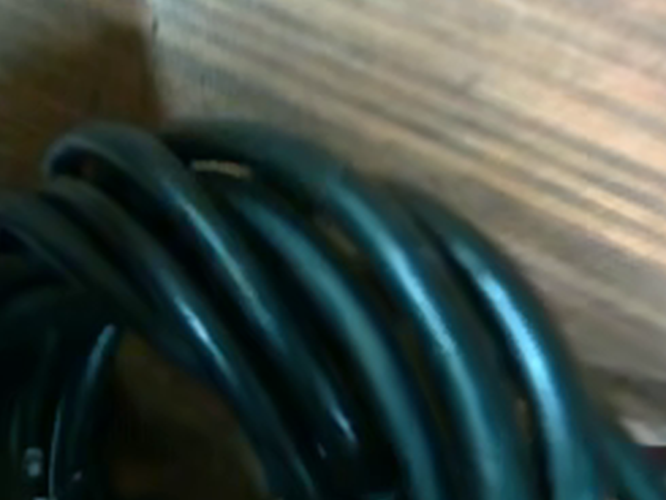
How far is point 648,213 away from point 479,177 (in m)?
0.020

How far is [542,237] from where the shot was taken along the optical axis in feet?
0.394

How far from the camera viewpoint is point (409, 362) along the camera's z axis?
0.349 feet

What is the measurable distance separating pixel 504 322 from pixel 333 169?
0.088 ft

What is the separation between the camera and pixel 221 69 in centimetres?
12.5

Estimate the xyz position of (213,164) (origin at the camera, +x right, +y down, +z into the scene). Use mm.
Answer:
(-16, -11, 117)

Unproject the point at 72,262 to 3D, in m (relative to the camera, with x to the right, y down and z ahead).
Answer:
(-0.033, 0.002, 0.109)

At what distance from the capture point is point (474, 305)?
4.35 inches

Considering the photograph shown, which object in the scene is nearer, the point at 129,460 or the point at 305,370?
the point at 305,370

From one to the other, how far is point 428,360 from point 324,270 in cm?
1.5

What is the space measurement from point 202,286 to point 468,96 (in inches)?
1.67

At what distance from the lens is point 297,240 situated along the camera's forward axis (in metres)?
0.107

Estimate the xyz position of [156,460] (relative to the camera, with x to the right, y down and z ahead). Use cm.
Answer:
(-2.8, 3.3, 13.6)

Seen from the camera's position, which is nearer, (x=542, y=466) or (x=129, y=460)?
(x=542, y=466)

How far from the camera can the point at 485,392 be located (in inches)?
4.11

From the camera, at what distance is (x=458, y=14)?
11.8cm

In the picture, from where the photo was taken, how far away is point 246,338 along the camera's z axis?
0.106m

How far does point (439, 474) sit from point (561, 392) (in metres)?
0.017

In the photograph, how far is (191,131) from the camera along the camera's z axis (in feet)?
0.383

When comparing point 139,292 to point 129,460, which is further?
point 129,460
